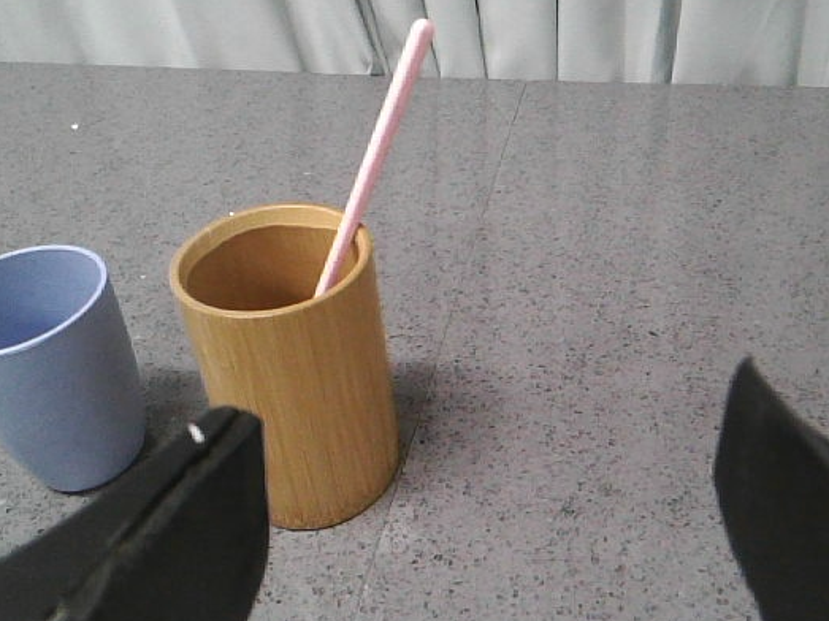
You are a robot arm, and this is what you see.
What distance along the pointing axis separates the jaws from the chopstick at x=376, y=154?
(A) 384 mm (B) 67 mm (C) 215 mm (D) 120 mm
C
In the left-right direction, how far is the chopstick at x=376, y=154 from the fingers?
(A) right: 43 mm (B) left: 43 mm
B
